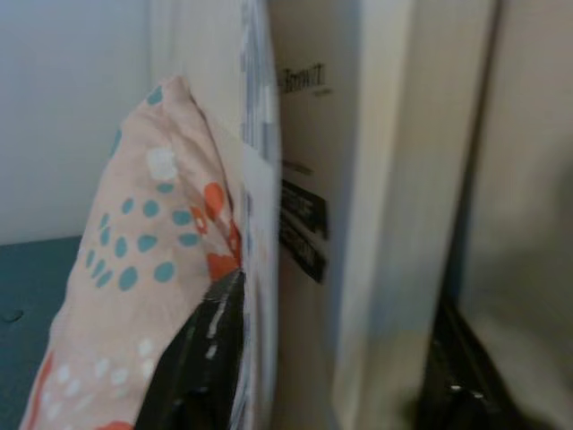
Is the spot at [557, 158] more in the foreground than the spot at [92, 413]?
Yes
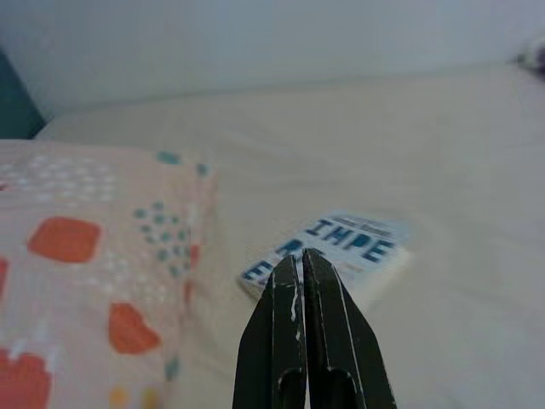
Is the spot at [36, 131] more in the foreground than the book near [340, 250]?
No
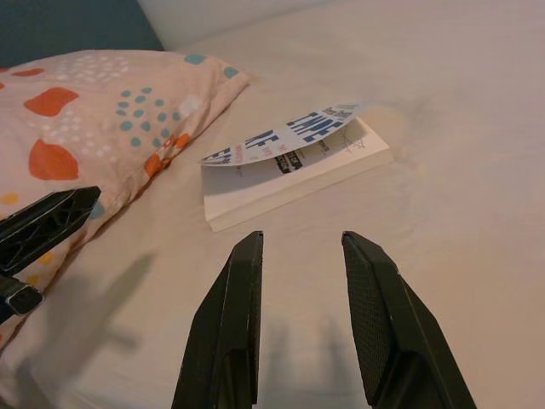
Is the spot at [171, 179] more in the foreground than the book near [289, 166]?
No
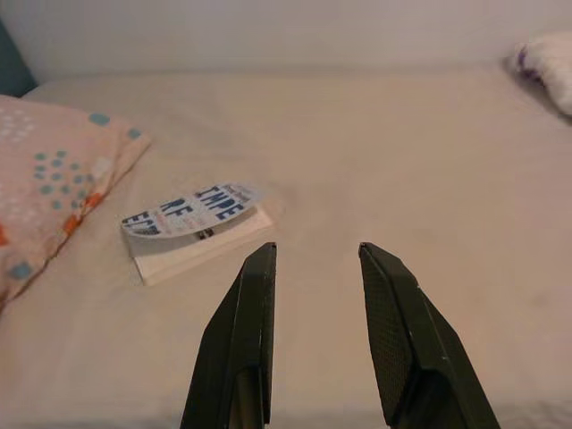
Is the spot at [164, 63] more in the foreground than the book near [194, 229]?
No
